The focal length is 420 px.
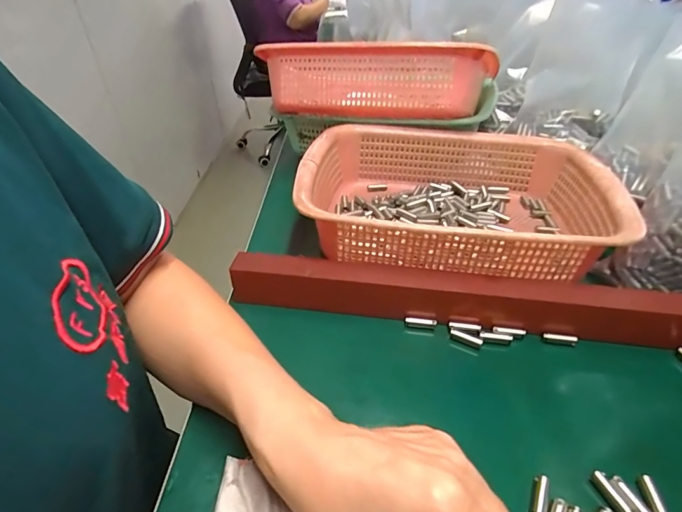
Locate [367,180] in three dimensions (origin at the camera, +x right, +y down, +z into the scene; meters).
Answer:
(0.034, -0.096, 0.529)

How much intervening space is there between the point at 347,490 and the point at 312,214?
213 millimetres

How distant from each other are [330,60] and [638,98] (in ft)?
1.077

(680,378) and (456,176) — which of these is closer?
(680,378)

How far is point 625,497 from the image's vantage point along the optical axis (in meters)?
0.231

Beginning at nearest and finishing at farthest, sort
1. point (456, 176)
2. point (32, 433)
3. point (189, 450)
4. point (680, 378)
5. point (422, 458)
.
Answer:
point (32, 433)
point (422, 458)
point (189, 450)
point (680, 378)
point (456, 176)

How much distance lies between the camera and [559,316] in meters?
0.325

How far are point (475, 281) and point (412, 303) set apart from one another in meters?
0.053

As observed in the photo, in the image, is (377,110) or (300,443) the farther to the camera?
(377,110)

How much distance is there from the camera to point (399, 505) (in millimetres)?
173

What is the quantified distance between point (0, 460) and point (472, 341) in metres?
0.288

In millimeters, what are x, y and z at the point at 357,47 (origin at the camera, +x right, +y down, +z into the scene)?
(19, -232, 462)

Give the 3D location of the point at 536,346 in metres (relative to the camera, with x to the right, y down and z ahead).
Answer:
(0.157, 0.073, 0.335)

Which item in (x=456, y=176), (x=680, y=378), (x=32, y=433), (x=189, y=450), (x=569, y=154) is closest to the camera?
(x=32, y=433)

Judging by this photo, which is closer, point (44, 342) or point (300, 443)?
point (44, 342)

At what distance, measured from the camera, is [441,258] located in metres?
0.366

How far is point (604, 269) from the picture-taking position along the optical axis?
1.285 feet

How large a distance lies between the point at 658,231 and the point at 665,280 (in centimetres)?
4.1

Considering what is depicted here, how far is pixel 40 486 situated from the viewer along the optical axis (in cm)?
13.4

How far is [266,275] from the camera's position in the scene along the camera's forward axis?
343mm

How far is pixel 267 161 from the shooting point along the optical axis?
2401mm

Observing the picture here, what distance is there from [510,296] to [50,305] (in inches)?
11.49

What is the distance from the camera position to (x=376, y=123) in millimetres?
507
